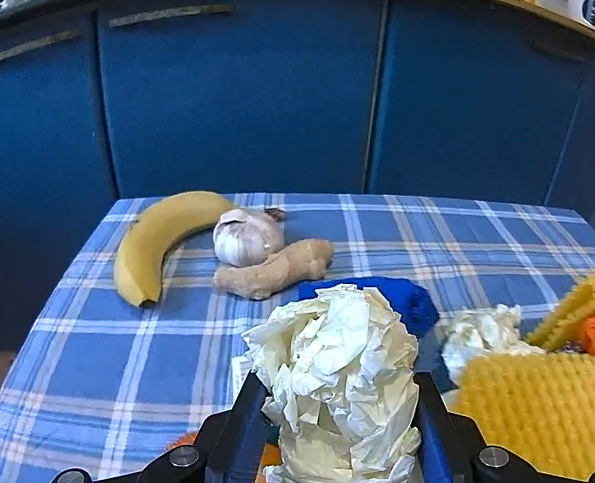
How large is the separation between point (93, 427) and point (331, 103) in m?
0.488

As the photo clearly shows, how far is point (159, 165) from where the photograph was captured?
1.694 ft

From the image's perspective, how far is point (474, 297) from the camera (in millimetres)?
276

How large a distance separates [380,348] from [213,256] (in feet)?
0.801

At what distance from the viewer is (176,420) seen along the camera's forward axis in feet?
0.638

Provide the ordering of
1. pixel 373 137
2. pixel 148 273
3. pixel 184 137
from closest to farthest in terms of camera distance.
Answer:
pixel 148 273
pixel 184 137
pixel 373 137

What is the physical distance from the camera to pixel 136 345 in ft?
0.786

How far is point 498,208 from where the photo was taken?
40.2 centimetres

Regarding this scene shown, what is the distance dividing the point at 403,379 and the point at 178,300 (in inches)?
8.39

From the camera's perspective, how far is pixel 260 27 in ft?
1.479

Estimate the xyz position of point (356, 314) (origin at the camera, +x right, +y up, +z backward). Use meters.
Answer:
(0.015, -0.019, -0.100)

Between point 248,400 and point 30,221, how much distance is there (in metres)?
0.557

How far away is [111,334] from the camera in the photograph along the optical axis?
24.6 centimetres

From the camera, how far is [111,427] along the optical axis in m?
0.187

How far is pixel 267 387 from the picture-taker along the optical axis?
104mm

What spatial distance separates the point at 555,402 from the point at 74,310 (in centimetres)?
31.1

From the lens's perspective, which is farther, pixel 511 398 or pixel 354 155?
pixel 354 155

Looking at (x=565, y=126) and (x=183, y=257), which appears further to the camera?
(x=565, y=126)

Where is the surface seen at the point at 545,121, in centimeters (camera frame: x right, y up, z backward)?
(48.0, 25.1, -64.5)

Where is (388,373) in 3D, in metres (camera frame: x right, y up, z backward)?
(0.023, -0.033, -0.093)

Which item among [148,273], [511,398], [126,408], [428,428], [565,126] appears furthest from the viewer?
[565,126]

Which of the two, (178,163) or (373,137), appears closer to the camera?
(178,163)

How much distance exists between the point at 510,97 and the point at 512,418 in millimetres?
640
